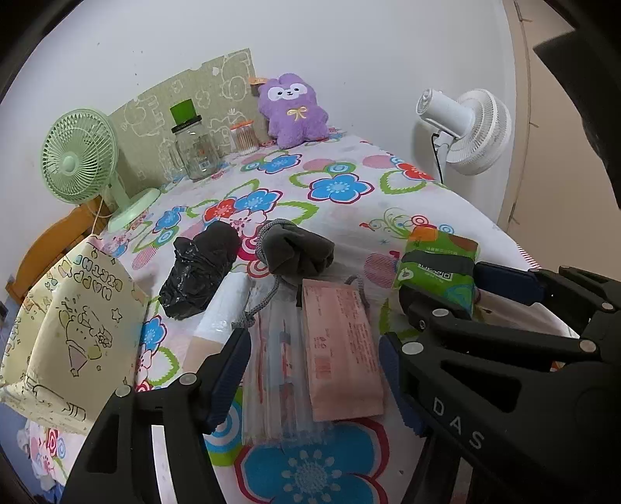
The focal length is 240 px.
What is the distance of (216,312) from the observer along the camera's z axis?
0.166m

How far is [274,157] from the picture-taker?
0.438 metres

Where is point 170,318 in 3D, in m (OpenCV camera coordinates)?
(-0.133, 0.044, 0.190)

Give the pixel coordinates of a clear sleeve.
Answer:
(277,368)

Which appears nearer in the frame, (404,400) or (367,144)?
(404,400)

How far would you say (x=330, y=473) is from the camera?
0.297ft

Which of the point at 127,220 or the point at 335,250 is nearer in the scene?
the point at 335,250

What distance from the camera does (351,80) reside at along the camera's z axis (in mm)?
504

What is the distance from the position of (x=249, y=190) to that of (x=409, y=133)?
0.612 meters

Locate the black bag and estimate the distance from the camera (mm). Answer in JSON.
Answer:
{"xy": [198, 271], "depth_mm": 185}

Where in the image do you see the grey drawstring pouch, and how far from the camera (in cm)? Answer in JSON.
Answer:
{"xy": [299, 252], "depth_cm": 16.3}

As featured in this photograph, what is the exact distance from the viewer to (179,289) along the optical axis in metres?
0.175

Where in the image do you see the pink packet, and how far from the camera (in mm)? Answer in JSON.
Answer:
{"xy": [339, 349], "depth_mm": 125}

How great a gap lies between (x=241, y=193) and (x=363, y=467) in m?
0.360

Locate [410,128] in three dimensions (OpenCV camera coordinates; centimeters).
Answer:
(31.9, -46.9, 63.8)

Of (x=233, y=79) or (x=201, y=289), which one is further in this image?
(x=233, y=79)

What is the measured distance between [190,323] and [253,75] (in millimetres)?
604

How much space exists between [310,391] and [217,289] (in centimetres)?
12.7

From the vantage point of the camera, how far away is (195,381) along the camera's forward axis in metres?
0.071

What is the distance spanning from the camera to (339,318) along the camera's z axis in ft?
0.464

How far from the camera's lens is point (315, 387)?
0.357 feet
